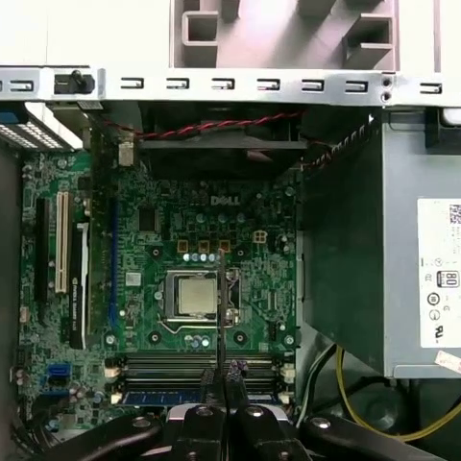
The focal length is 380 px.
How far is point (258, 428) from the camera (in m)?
0.104
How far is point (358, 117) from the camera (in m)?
0.208
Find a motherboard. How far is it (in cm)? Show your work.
Pixel: (126, 247)
Opposite edges: (21, 284), (295, 295)
Apparent size = sqrt((295 - 21)**2 + (295 - 284)**2) = 274 px
Real size ~ 24.3 cm
Distance = focal length * real size / apparent size = 380 * 24.3 / 274 = 33.7 cm
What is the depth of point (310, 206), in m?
0.328
